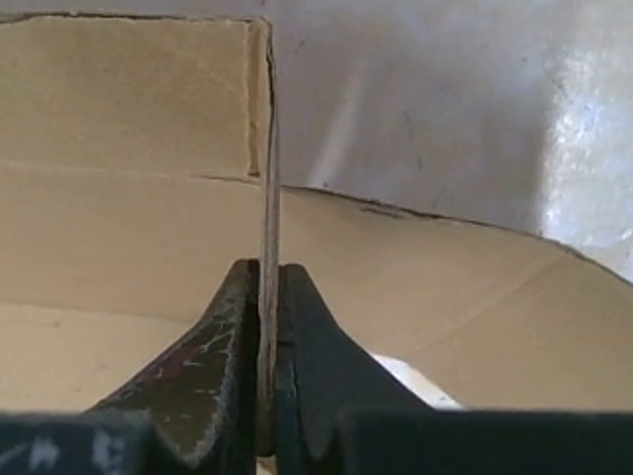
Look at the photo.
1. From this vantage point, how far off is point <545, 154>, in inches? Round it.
12
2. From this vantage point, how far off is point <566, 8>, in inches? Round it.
11
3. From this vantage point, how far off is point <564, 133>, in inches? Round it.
12
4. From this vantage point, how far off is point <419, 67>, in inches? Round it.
11
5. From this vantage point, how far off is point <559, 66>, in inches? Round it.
11
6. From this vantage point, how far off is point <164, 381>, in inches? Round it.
3
